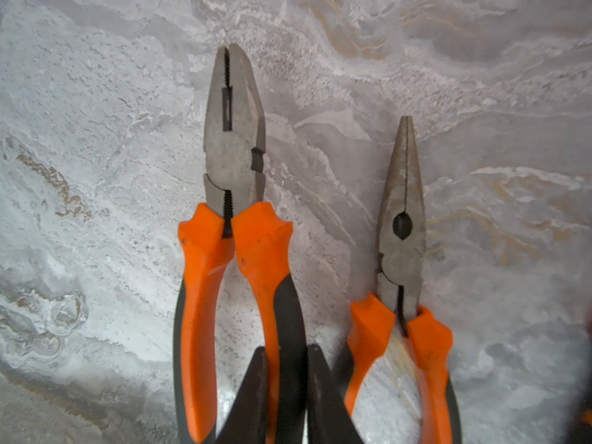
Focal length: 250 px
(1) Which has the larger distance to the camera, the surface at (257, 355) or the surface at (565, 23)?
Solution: the surface at (565, 23)
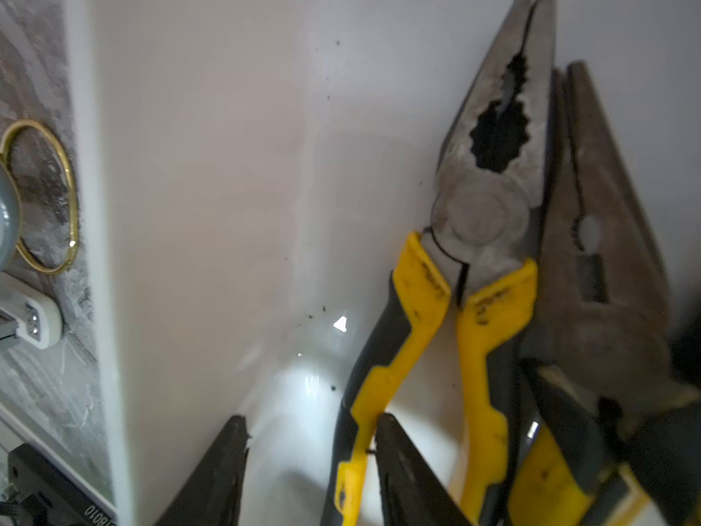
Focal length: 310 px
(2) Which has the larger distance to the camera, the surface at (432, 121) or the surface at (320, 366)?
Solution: the surface at (320, 366)
